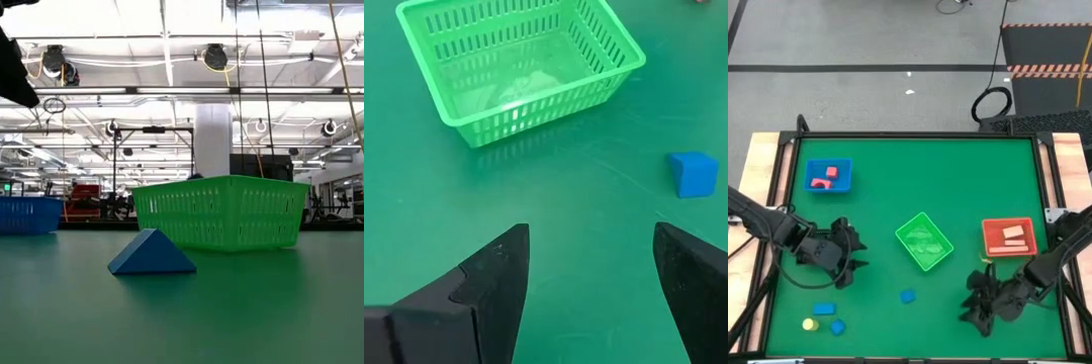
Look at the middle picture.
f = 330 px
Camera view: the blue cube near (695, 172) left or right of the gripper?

right

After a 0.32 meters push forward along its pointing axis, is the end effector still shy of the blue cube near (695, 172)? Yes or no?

no

